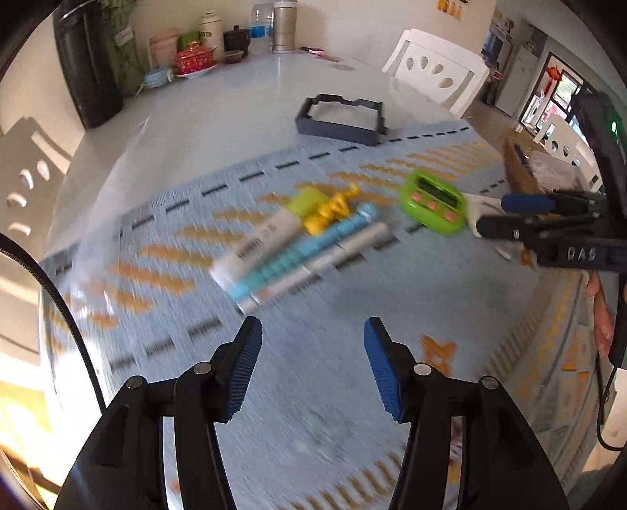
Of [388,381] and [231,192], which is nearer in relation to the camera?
[388,381]

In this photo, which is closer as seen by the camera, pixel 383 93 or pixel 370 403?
pixel 370 403

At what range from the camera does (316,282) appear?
178 mm

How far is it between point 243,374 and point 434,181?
24.4 centimetres

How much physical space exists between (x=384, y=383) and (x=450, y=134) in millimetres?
422

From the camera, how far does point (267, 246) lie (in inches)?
6.87

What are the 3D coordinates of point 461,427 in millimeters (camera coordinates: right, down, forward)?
(116, 127, 126)

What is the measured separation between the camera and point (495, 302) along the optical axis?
0.586 ft

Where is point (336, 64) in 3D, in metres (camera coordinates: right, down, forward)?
(0.068, -0.523, 0.480)

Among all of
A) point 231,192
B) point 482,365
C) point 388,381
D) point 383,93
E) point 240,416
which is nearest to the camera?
point 388,381

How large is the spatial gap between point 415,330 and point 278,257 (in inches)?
4.59

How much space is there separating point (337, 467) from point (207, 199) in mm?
245

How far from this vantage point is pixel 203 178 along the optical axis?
0.736ft

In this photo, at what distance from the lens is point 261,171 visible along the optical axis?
9.16 inches

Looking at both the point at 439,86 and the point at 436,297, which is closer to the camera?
the point at 436,297

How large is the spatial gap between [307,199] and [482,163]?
317 millimetres

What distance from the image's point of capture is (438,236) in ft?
0.685

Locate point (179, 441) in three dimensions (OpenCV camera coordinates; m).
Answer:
(-0.034, 0.046, 0.042)

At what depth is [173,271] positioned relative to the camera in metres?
0.173

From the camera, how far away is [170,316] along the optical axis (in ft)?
0.510

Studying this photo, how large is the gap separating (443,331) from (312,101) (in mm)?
330

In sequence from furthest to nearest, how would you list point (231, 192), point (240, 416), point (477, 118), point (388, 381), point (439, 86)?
point (477, 118)
point (439, 86)
point (231, 192)
point (240, 416)
point (388, 381)

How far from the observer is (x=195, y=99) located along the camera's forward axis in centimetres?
33.5
